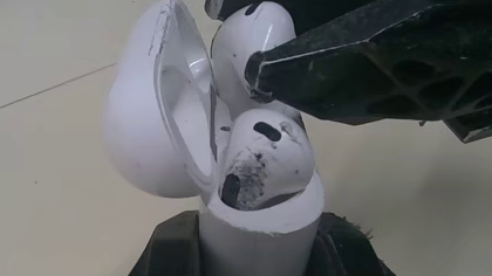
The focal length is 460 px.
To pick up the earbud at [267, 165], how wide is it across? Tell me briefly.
The earbud at [267, 165] is roughly 1.4 cm across.

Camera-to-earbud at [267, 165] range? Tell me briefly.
The earbud at [267, 165] is at a depth of 7.0 cm.

